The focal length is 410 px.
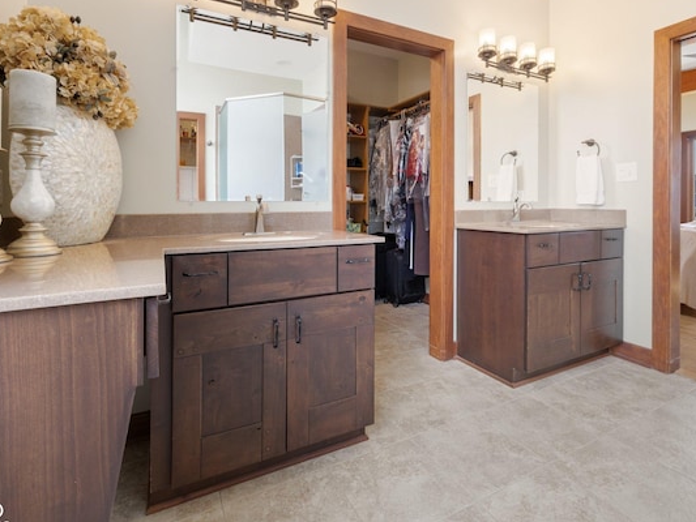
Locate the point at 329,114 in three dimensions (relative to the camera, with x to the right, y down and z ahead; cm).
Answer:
(-10, -80, 222)

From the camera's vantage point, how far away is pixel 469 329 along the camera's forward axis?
2.66 metres

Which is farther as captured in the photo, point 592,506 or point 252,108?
point 252,108

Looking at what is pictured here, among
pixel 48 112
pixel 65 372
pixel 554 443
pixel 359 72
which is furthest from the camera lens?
pixel 359 72

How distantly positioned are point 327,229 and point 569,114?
2114 millimetres

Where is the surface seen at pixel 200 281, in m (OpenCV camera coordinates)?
(-0.50, 0.07, 1.41)

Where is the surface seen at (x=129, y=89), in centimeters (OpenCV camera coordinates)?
(-90, -71, 175)

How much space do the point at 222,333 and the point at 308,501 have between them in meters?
0.67

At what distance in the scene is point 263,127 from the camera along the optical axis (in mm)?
2137

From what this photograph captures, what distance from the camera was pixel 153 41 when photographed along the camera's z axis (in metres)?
1.84

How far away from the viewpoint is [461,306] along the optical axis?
2.73 meters

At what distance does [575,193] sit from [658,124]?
0.66 metres

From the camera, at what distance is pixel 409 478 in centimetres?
155

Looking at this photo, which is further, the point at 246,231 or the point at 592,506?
the point at 246,231

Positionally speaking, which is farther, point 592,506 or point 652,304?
point 652,304

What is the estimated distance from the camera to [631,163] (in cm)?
258

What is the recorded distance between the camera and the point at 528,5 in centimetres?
297

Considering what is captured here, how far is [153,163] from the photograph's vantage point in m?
1.85

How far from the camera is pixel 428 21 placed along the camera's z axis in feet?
8.37

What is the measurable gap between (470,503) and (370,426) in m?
0.60

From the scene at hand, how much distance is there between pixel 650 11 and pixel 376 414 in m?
2.92

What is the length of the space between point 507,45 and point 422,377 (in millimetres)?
2308

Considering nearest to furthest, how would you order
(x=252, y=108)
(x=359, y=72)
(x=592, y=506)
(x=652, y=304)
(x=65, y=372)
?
(x=65, y=372) → (x=592, y=506) → (x=252, y=108) → (x=652, y=304) → (x=359, y=72)
